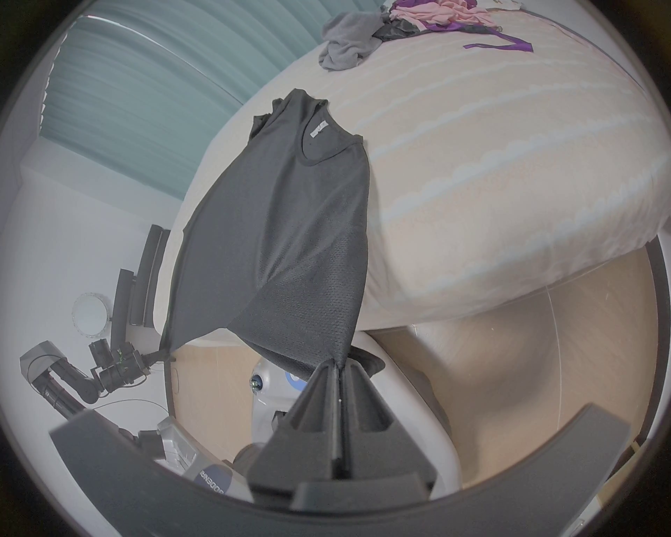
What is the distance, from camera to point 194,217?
447 mm

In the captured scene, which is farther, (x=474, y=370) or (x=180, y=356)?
(x=180, y=356)

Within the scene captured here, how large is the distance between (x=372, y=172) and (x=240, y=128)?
79.0 centimetres

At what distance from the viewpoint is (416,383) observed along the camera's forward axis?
11.57 inches

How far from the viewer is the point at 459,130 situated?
12.7 cm

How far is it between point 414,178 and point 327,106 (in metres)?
0.253

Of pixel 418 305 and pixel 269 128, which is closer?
pixel 418 305

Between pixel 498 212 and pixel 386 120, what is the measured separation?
0.551 feet

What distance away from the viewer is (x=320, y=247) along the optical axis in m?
0.152

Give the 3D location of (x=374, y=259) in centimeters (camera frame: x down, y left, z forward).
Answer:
(-0.7, -3.3, 15.0)

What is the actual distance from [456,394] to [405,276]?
0.473 meters

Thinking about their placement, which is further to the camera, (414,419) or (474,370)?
(474,370)

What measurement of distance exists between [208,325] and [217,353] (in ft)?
3.605

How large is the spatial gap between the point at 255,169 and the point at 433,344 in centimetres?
59.1

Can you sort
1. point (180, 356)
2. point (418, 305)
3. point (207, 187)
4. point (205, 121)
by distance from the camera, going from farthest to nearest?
point (180, 356) > point (205, 121) > point (207, 187) > point (418, 305)

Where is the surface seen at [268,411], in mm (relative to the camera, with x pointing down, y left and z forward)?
(353, 166, 360)

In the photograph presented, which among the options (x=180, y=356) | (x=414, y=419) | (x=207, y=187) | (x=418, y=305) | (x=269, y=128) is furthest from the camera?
(x=180, y=356)

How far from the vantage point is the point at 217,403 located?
0.926 m

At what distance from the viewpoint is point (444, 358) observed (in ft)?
1.351

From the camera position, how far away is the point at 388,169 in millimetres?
160

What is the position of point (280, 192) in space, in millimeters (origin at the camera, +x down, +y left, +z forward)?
(-100, 73, 224)

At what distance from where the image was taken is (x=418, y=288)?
5.49 inches

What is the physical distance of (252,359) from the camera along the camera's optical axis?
0.838m
